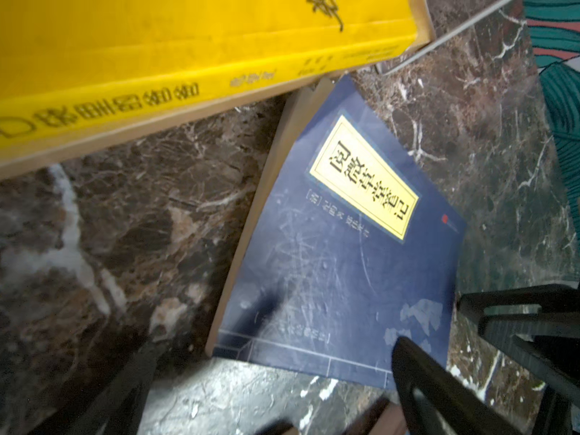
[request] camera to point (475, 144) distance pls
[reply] Approximately 10.8 in.
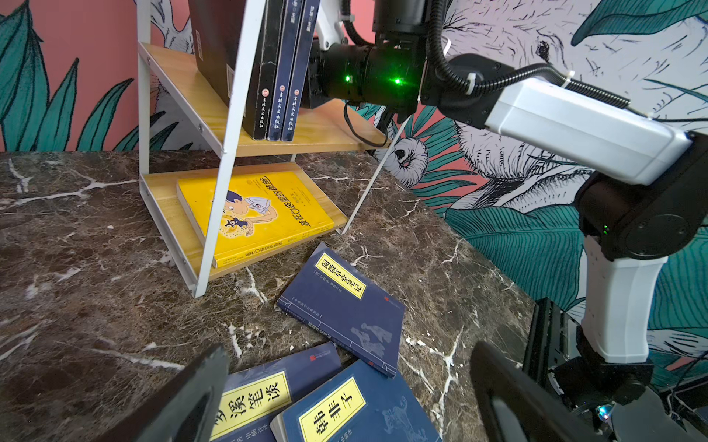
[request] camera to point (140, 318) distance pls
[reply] Approximately 10.9 in.
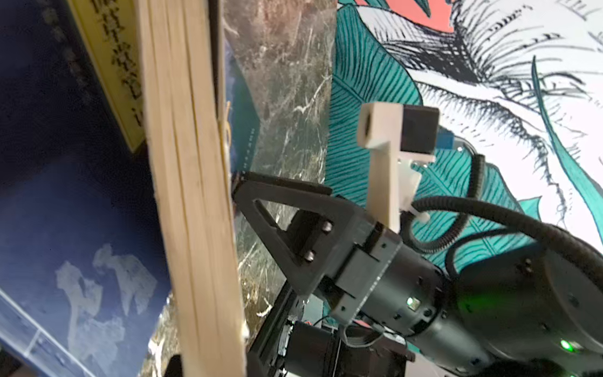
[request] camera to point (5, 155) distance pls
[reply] Approximately 3.8 in.
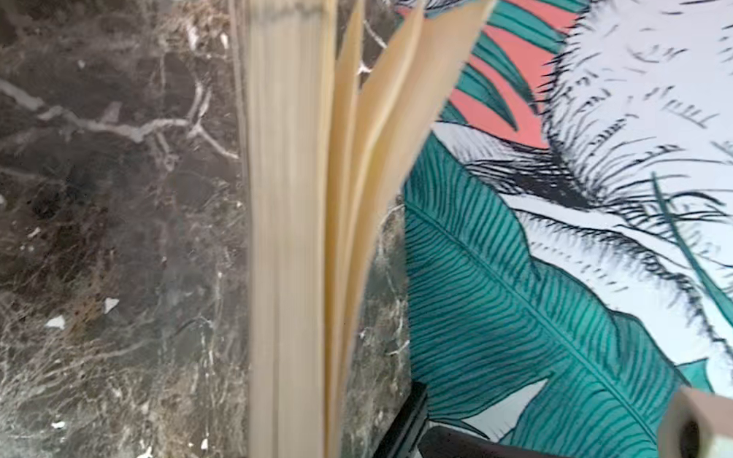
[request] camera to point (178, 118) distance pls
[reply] Approximately 9.9 in.
